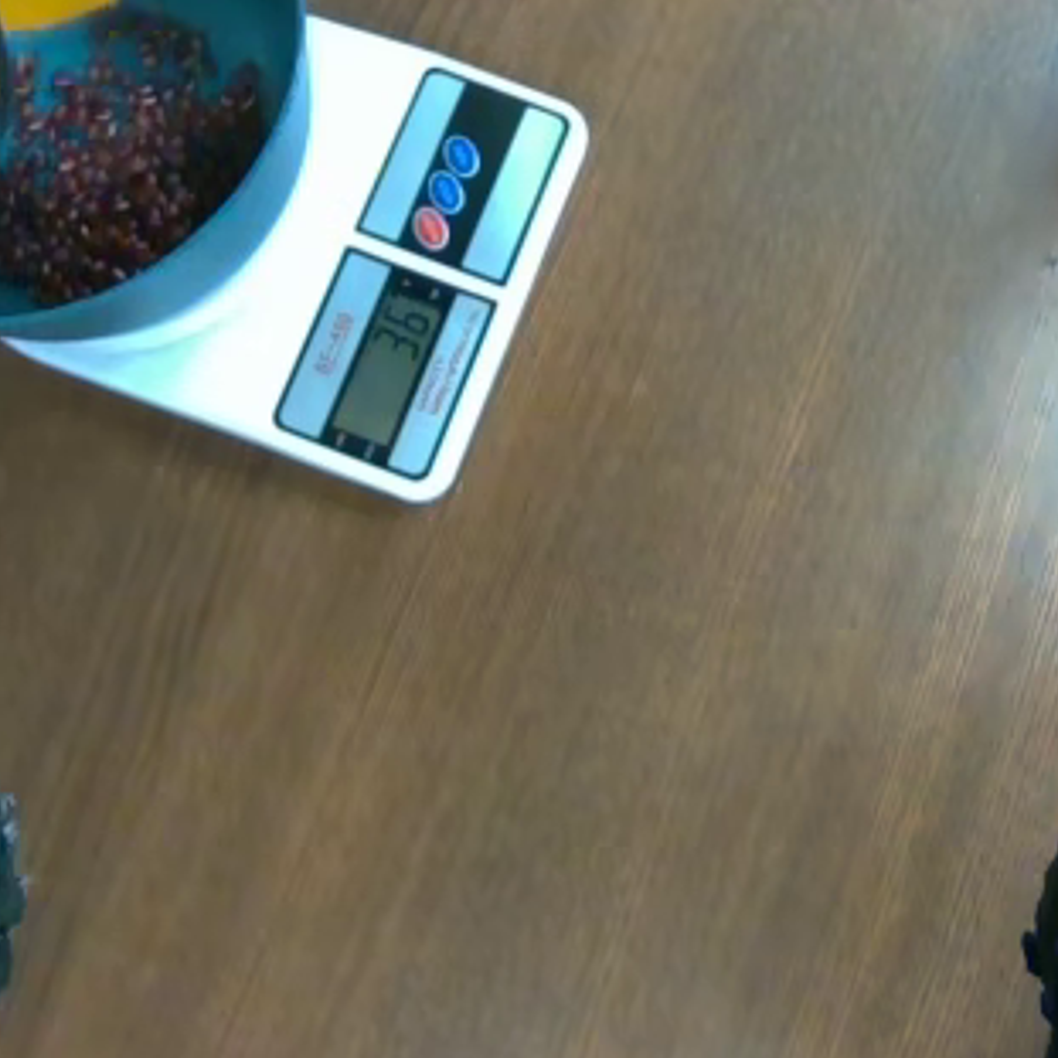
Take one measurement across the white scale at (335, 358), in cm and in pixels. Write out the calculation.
Actual size ≈ 15.1 cm
Edges: (228, 431), (377, 40)
Size in the image = √((377 - 228)² + (431 - 40)²) = 418 px
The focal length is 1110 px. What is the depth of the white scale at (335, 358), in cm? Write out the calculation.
Depth = focal length · actual size / size in the image = 1110 · 15.1 / 418 = 40.1 cm
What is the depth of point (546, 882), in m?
0.354
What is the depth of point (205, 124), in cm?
37.5
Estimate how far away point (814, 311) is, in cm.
38.9
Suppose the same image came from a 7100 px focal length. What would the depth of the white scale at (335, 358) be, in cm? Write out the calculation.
Depth = focal length · actual size / size in the image = 7100 · 15.1 / 418 = 256.5 cm
